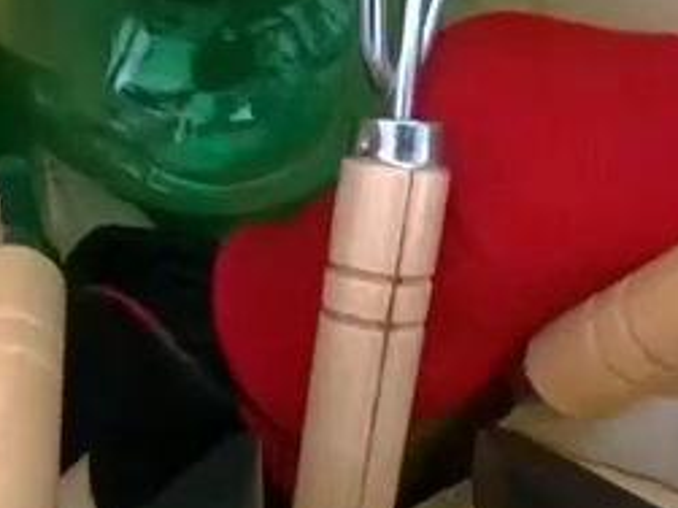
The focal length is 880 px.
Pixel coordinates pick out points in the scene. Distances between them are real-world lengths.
Query: Between pixel x=401, y=231 and pixel x=336, y=414, what's the distance? Round it.
Result: 1 inch
Query: How far back from the lens is pixel x=363, y=444? Round it.
Result: 4 inches
Query: distance camera pixel x=336, y=414
Round it.
Result: 4 inches
Query: depth of pixel x=344, y=320
Round it.
Result: 4 inches
Query: Pixel x=401, y=231 — depth? Round it.
Result: 4 inches
